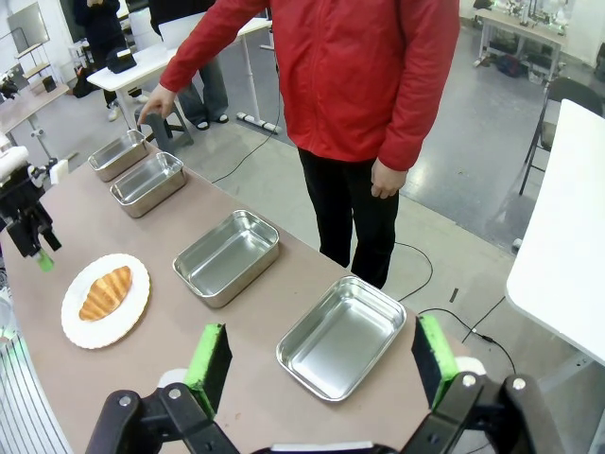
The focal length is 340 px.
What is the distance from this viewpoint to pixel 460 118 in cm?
250.0

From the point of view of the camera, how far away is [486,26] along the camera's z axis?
3143 mm

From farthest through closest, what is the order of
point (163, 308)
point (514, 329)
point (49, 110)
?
point (49, 110), point (514, 329), point (163, 308)

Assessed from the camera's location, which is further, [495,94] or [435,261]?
[495,94]

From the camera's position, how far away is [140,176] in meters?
0.834

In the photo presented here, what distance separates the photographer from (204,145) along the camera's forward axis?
2547 mm

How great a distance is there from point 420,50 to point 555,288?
524mm

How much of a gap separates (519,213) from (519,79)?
2.368 meters

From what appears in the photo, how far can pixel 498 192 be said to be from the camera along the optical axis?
190.8 cm

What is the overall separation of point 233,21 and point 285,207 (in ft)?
4.483

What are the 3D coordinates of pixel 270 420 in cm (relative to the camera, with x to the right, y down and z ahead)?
(-4.8, 27.4, 44.9)

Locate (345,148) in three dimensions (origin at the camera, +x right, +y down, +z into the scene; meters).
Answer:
(0.101, -0.203, 0.796)

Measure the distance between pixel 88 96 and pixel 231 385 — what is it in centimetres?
469.9

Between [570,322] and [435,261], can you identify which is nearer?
[570,322]

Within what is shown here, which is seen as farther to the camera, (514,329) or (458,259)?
(458,259)

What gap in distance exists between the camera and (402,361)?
490 mm

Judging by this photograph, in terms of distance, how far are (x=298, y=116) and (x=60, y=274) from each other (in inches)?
28.02

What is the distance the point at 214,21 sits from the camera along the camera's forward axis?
0.685m

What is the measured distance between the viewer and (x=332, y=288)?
53.3cm

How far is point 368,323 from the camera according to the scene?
53.7cm

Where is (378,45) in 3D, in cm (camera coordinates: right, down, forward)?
(14.2, -35.5, 56.6)

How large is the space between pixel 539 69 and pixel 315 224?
357.8cm

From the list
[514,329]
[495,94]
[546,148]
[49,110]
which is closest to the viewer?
[514,329]
